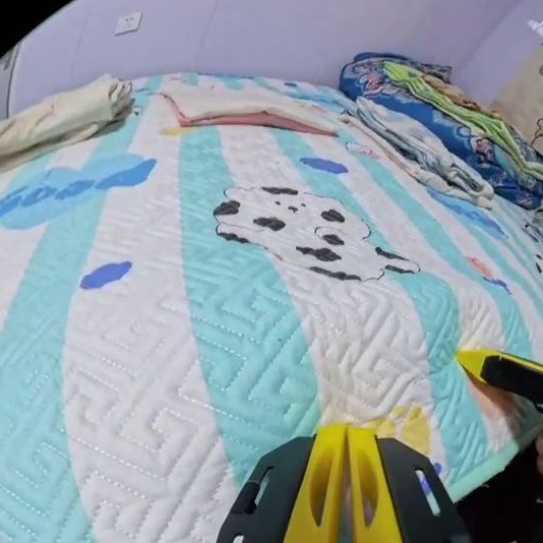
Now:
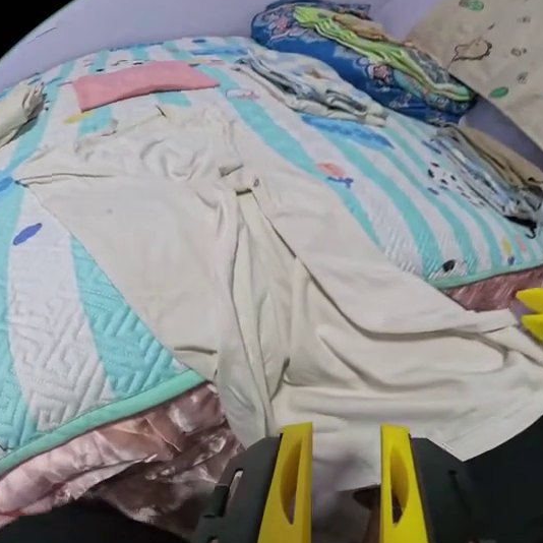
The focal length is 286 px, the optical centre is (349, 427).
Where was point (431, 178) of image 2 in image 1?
[540, 273]
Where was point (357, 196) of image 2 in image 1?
[513, 305]
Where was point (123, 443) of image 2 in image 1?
out of view
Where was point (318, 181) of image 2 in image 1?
[477, 280]
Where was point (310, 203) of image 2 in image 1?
[483, 314]
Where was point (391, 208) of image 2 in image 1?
[540, 322]
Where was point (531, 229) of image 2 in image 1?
out of view
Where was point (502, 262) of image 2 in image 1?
out of view
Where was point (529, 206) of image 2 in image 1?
out of view
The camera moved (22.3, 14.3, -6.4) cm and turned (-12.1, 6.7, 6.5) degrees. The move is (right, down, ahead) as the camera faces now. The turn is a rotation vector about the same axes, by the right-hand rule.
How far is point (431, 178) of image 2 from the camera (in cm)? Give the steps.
In image 1: (540, 273)
Lens distortion: too large to triangulate
Estimated depth ≈ 81.5 cm
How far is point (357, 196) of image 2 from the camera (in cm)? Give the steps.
In image 1: (513, 305)
Lens distortion: too large to triangulate
Estimated depth ≈ 52.7 cm
